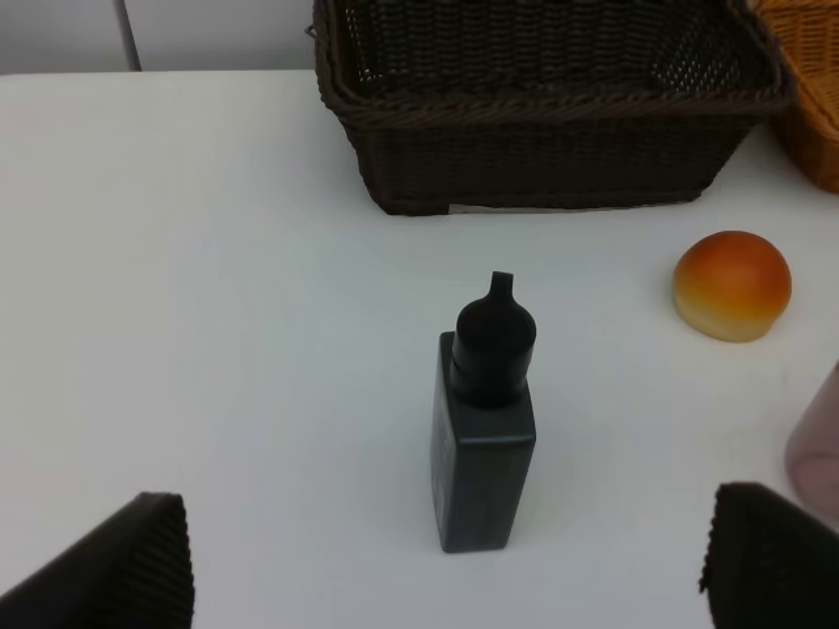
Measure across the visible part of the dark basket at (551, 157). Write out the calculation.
Real size ≈ 27.0 cm
Edges: (327, 108), (785, 108)
Size in pixels = 785 - 327 = 458 px
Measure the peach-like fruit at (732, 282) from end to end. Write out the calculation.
Real size ≈ 6.6 cm
Edges: (732, 231), (732, 341)
Size in pixels = 341 - 231 = 110 px
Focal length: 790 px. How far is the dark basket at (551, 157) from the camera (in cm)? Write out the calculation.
Depth = focal length × real size / size in pixels = 790 × 27.0 / 458 = 46.6 cm
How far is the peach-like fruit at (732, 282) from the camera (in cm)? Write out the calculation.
Depth = focal length × real size / size in pixels = 790 × 6.6 / 110 = 47.4 cm
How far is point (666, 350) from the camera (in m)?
0.473
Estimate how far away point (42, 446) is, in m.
0.411
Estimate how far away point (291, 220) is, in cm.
52.7
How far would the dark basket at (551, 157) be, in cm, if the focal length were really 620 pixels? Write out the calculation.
Depth = focal length × real size / size in pixels = 620 × 27.0 / 458 = 36.6 cm
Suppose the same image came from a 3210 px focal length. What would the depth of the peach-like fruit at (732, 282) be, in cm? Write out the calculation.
Depth = focal length × real size / size in pixels = 3210 × 6.6 / 110 = 192.6 cm
